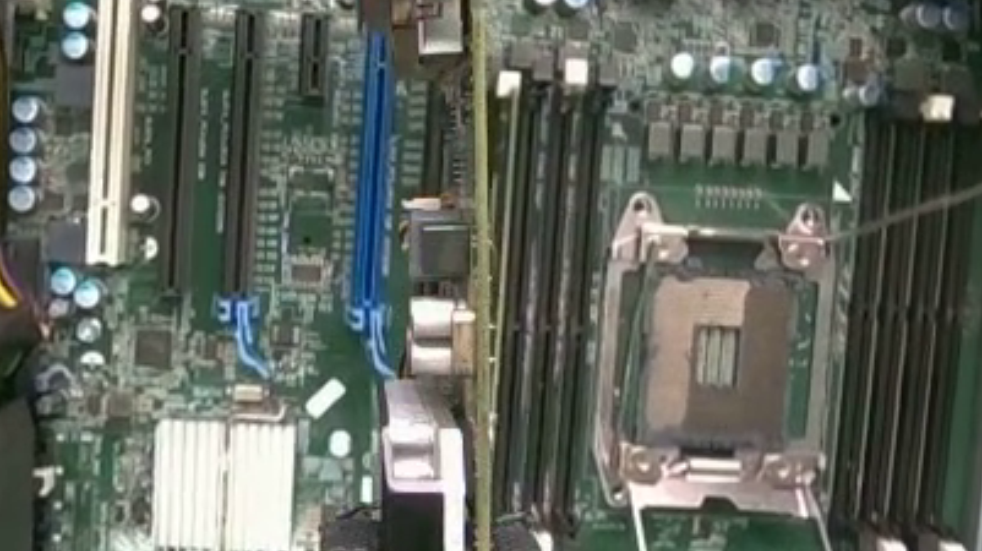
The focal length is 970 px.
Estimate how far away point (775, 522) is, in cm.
32.0
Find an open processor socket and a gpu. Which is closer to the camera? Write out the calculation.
Open processor socket: pixel (708, 356), depth ~ 31.5 cm
Gpu: pixel (424, 520), depth ~ 12.9 cm
Comparison: 12.9 < 31.5
Closer: gpu
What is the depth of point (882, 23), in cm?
31.2
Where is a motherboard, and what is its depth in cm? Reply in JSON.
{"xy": [277, 226], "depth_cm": 30.7}
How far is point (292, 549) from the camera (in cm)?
31.3
